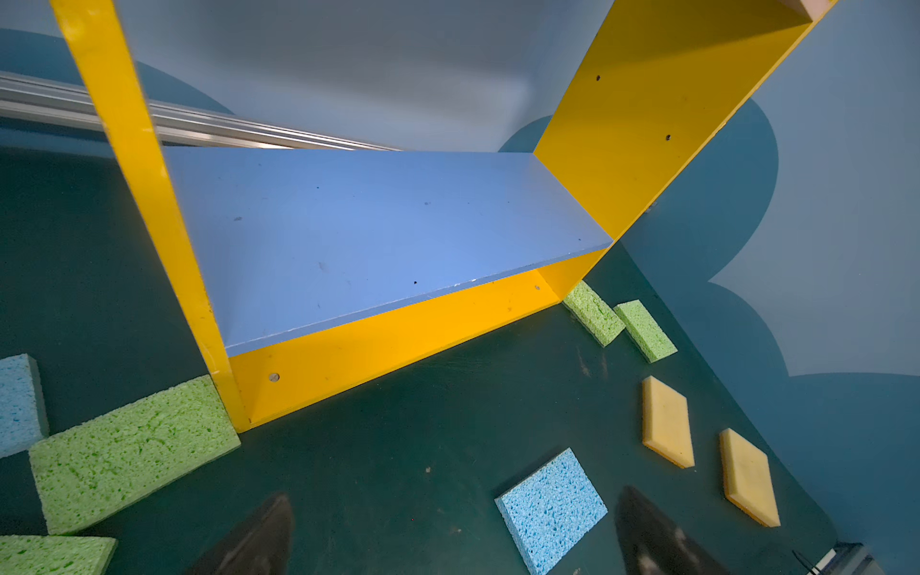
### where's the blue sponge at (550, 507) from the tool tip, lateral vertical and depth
Right by 11 centimetres, down by 25 centimetres, forward by 17 centimetres.

